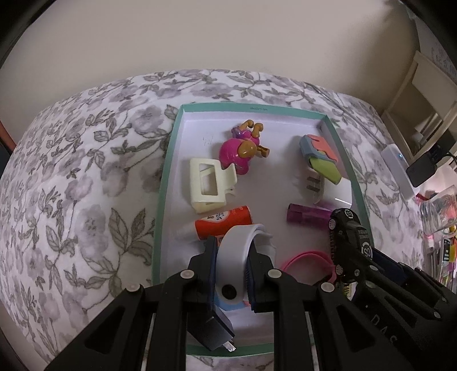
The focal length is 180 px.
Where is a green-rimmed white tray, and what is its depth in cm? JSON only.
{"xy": [162, 200], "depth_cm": 16.6}
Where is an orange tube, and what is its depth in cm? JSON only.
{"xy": [223, 224], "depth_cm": 15.5}
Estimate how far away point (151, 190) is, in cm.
19.6
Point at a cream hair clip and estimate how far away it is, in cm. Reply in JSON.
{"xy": [207, 185], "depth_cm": 16.9}
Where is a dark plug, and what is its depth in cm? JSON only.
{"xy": [212, 330], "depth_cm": 10.2}
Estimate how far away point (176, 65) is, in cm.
33.9
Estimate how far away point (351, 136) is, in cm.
25.6
